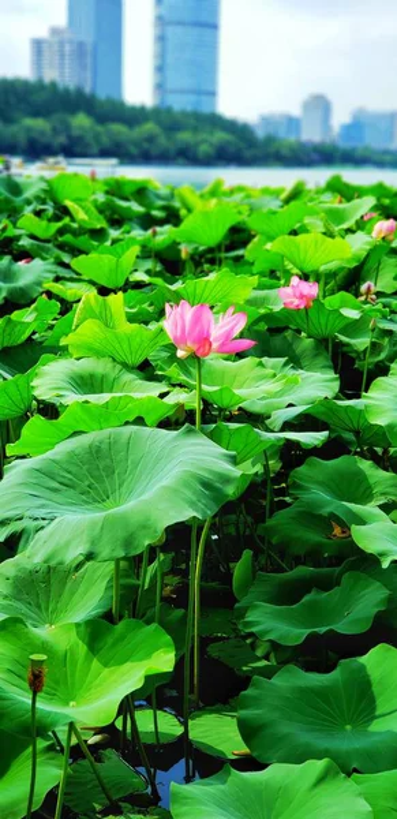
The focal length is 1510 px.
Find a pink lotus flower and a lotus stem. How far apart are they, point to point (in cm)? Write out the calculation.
Pink lotus flower: at (205, 331), depth ≈ 353.1 cm
Lotus stem: at (188, 649), depth ≈ 361.4 cm
Offset across the image ≈ 75.9 cm
Depth offset = 361.4 - 353.1 = 8.3 cm
Total distance = √(offset across the image² + depth offset²) = √(75.9² + 8.3²) = 76.4 cm
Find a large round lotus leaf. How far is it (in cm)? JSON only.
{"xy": [87, 422], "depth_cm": 359.2}
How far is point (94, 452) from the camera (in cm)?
340.3
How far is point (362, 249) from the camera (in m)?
5.40
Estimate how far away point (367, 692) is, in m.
3.17
